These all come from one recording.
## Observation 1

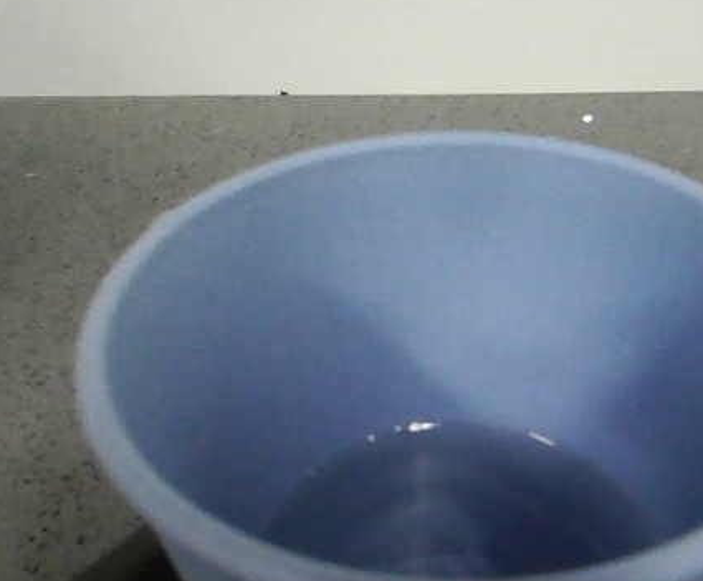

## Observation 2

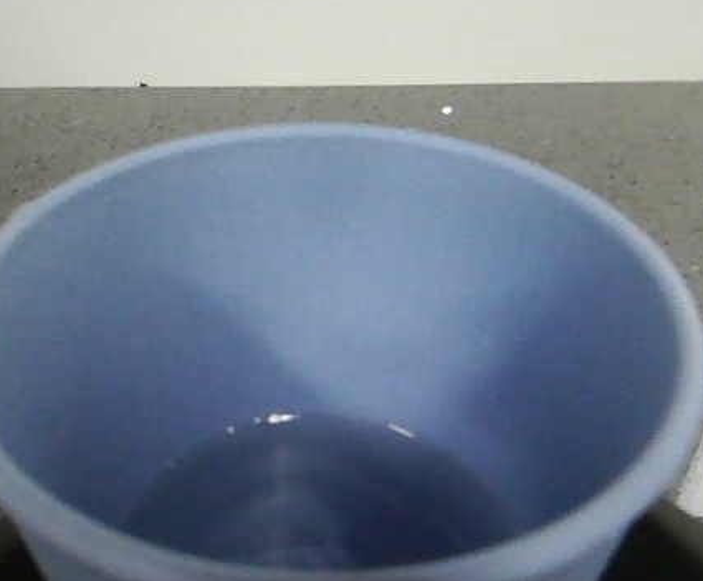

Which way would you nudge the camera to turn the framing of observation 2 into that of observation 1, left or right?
Left
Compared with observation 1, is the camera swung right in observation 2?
Yes
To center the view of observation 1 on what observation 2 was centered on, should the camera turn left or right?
Right
